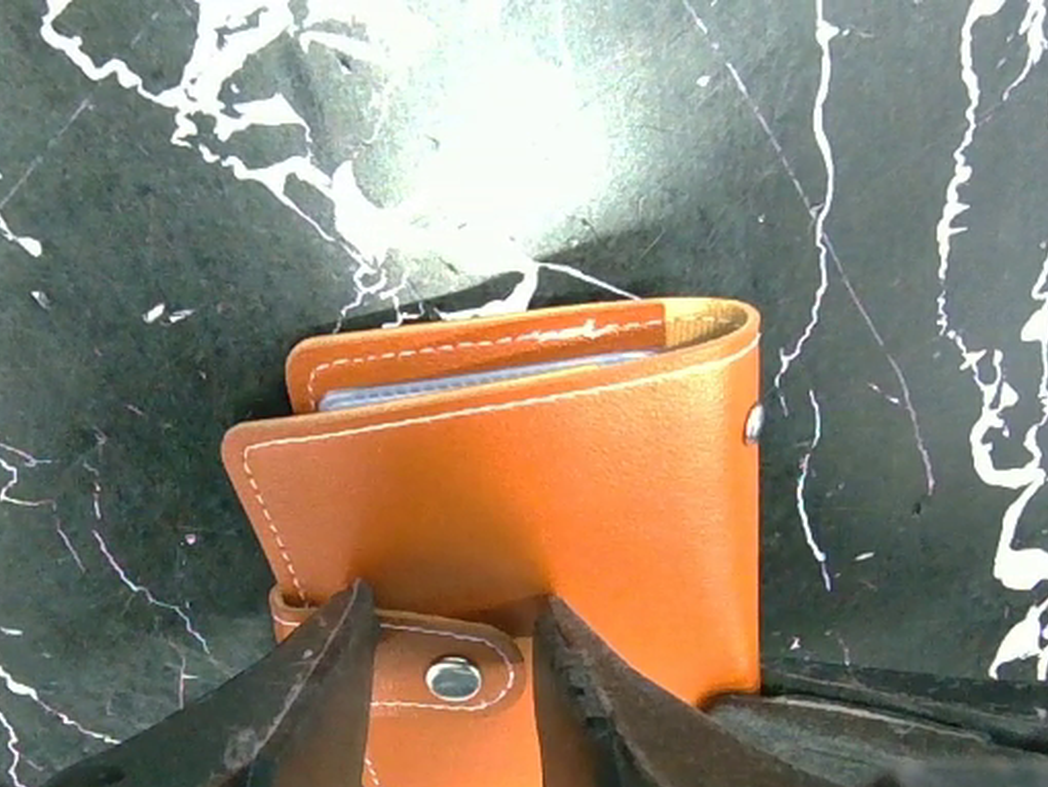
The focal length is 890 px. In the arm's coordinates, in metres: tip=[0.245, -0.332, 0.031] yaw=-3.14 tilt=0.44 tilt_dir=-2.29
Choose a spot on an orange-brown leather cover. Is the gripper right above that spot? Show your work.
Orange-brown leather cover: at (492, 494)
Where the gripper would land: (446, 607)
Error right in the image ≈ 0.006 m
Error up in the image ≈ 0.023 m
Image right, in the arm's axes = (cos(yaw), sin(yaw)) = (cos(-3.14), sin(-3.14)) = (-1.000, -0.002)
Image up, in the arm's axes = (-sin(yaw), cos(yaw)) = (0.002, -1.000)
Move = error right × image right + error up × image up = 0.006 × (-1.000, -0.002) + 0.023 × (0.002, -1.000) = (-0.006, -0.023) m
New position = tip + move = (0.245, -0.332) + (-0.006, -0.023) = (0.239, -0.355) m
Length of the move = √((-0.006)² + (-0.023)²) = 0.024 m
Lined up (within 0.02 m)? 0.024 ≥ 0.02, so no
